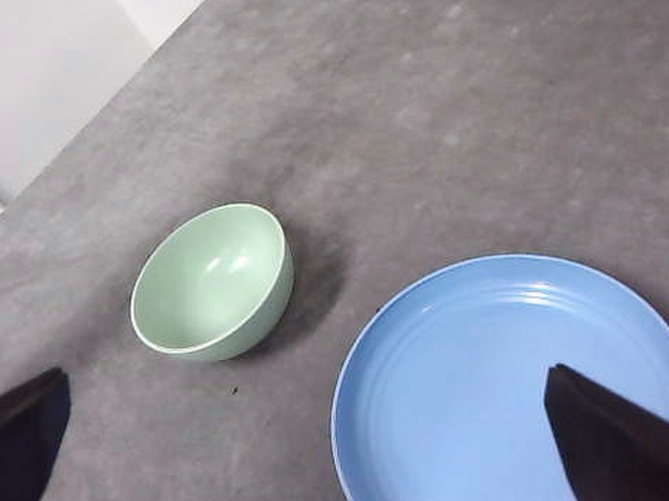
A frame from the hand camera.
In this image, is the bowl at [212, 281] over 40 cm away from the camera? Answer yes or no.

yes

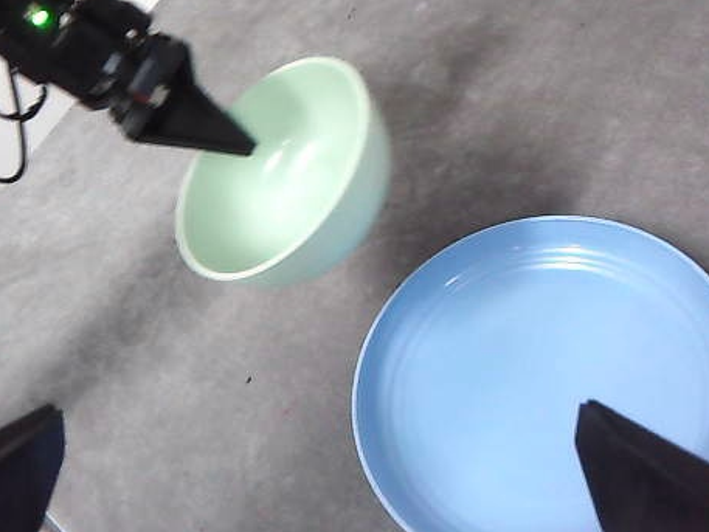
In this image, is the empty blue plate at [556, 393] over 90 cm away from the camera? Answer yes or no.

no

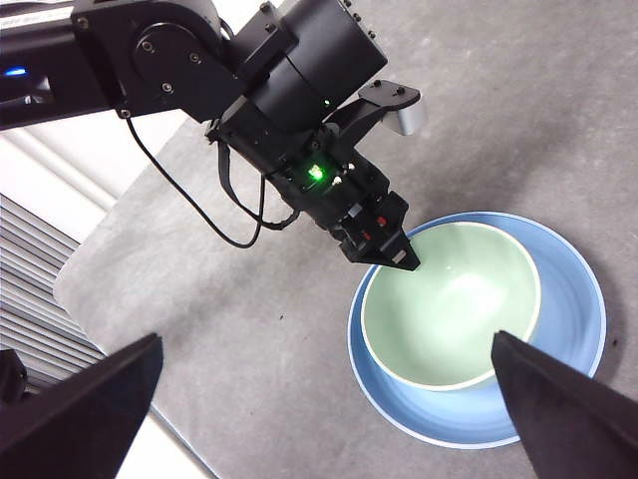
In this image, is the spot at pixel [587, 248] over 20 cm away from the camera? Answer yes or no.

yes

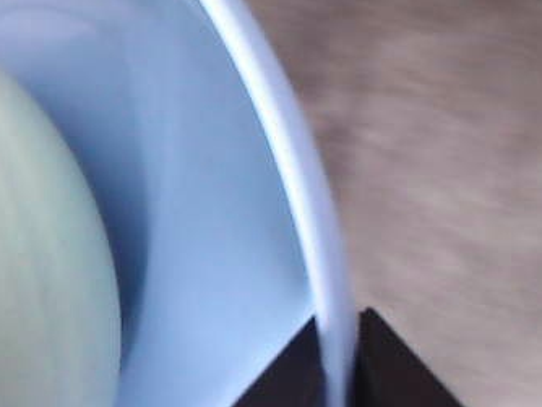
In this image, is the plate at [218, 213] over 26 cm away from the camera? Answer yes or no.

no

